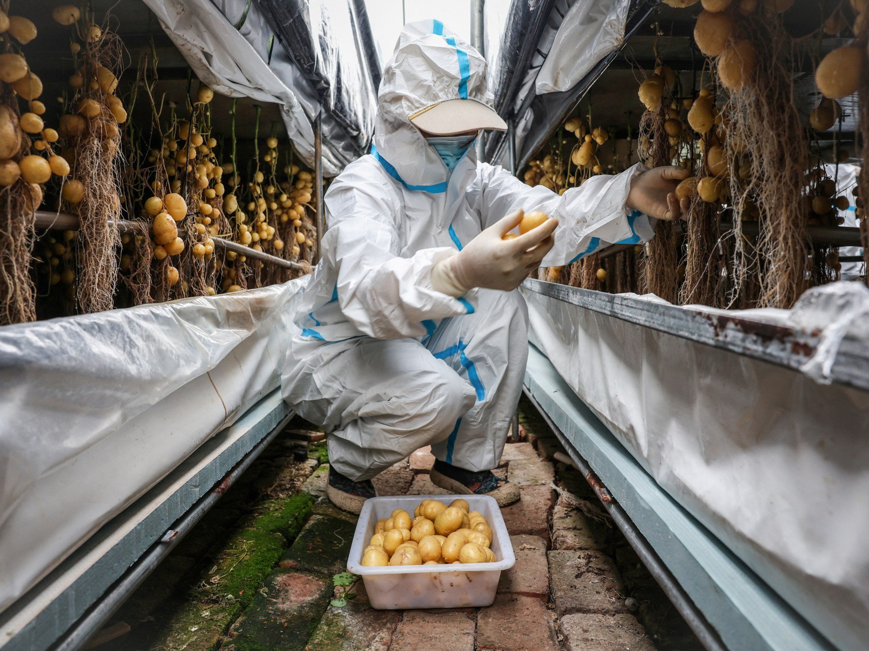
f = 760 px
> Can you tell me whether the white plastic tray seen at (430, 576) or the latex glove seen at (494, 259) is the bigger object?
In real life, the white plastic tray.
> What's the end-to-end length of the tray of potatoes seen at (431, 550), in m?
Estimated 0.31 m.
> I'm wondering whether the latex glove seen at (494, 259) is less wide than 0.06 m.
Nope
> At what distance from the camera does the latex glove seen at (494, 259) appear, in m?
Its depth is about 1.30 m.
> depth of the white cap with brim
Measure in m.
Roughly 1.60 m.
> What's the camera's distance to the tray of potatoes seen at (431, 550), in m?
About 1.43 m.
